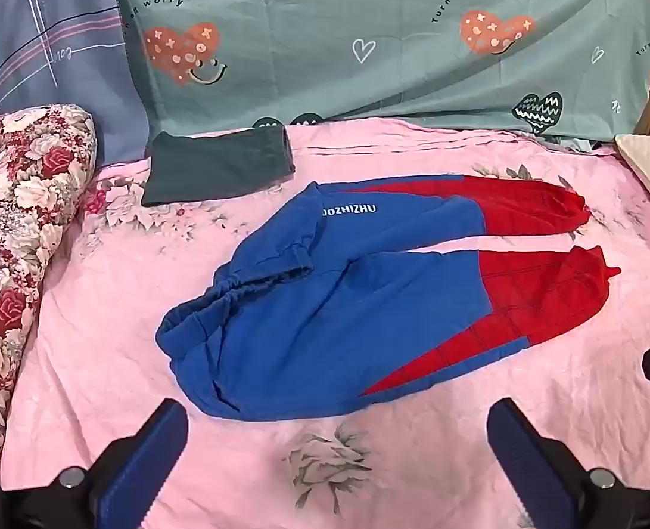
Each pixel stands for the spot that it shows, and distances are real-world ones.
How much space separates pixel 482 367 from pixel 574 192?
482 mm

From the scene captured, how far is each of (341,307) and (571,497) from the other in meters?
0.346

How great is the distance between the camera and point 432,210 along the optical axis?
48.4 cm

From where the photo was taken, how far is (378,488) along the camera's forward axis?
0.266 meters

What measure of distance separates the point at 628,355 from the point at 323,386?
1.272 feet

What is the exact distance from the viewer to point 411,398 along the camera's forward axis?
1.083 feet

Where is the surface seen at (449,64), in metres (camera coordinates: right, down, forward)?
(0.233, -0.389, 0.600)

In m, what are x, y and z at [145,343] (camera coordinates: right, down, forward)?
(-0.210, 0.088, 0.383)

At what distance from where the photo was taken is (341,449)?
29.5cm

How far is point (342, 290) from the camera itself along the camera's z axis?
0.413 m

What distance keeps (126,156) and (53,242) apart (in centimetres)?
24.1

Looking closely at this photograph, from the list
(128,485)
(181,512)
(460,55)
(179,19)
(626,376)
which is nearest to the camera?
(128,485)

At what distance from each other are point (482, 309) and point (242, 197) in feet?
1.281

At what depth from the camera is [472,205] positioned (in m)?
0.496

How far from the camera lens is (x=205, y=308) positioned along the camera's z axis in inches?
14.17

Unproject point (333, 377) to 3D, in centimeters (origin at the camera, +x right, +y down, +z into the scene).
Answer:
(0.8, 10.6, 33.4)

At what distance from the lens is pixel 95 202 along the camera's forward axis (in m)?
0.580

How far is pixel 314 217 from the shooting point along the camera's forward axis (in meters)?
0.471

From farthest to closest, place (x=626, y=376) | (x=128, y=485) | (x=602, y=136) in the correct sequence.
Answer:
1. (x=602, y=136)
2. (x=626, y=376)
3. (x=128, y=485)

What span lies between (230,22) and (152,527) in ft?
2.390

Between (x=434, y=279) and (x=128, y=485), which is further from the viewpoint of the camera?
(x=434, y=279)

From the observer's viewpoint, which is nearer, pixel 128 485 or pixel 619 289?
pixel 128 485

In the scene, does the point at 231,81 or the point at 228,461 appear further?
the point at 231,81
